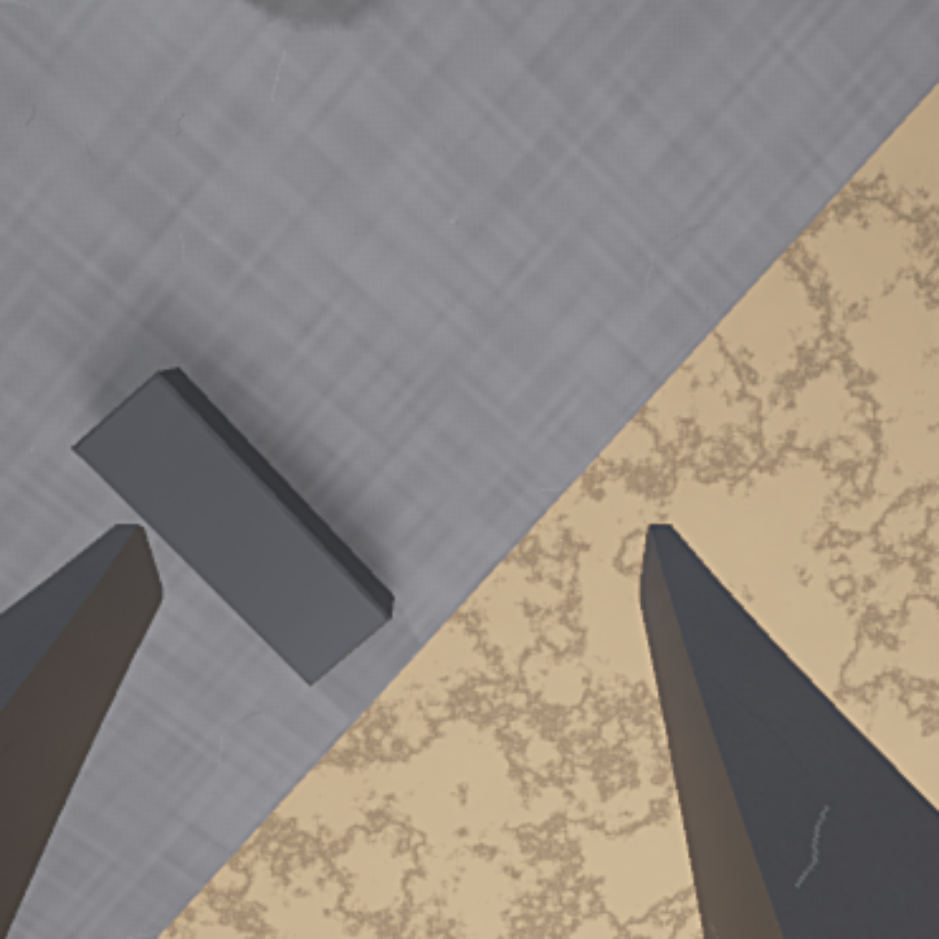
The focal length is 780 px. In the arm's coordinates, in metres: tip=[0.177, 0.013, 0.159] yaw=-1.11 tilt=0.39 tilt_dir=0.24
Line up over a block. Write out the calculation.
Block: at (236, 522)
Spot straight below the gripper: (413, 442)
Error right in the image ≈ -0.050 m
Error up in the image ≈ -0.019 m
Image right, in the arm's axes = (cos(yaw), sin(yaw)) = (cos(-1.11), sin(-1.11)) = (0.445, -0.896)
Image up, in the arm's axes = (-sin(yaw), cos(yaw)) = (0.896, 0.445)
Move = error right * image right + error up * image up = -0.050 * (0.445, -0.896) + (-0.019) * (0.896, 0.445) = (-0.039, 0.036) m
Goal = tip + move = (0.177, 0.013) + (-0.039, 0.036) = (0.138, 0.049) m
Distance to move = sqrt((-0.039)^2 + 0.036^2) = 0.053 m
Lined up before moving (within 0.02 m)? 0.053 >= 0.02, so no
